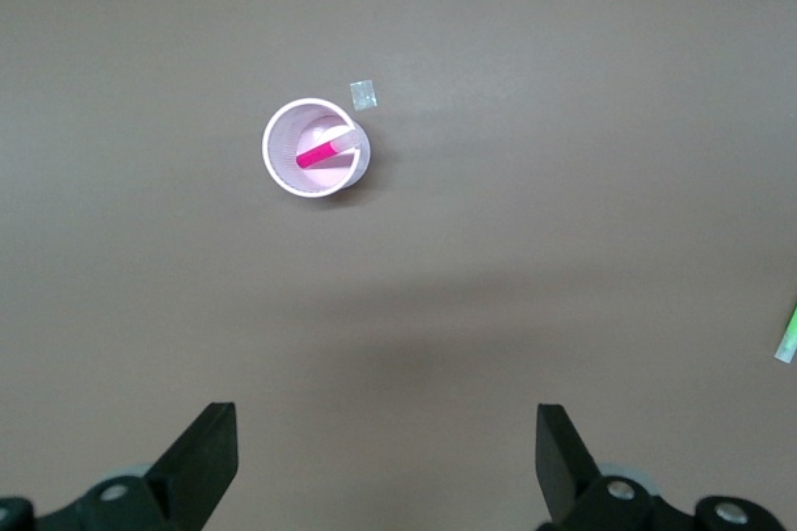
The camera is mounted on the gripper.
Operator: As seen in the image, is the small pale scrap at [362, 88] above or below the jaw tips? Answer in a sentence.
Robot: In the image, the small pale scrap at [362, 88] is above the jaw tips.
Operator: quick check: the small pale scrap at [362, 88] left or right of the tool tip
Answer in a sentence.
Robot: Aligning the TCP with the small pale scrap at [362, 88] requires a shift to the left.
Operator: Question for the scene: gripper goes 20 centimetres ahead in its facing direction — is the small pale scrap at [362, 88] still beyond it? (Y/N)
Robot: Y
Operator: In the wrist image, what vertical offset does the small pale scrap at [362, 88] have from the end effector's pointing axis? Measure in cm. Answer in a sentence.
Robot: Relative to where the jaws point in the wrist view, the small pale scrap at [362, 88] is 17.3 centimetres up.
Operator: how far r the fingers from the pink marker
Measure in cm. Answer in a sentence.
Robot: The pink marker lies roughly 32.1 centimetres from the fingertips.
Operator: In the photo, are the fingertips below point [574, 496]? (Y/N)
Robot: N.
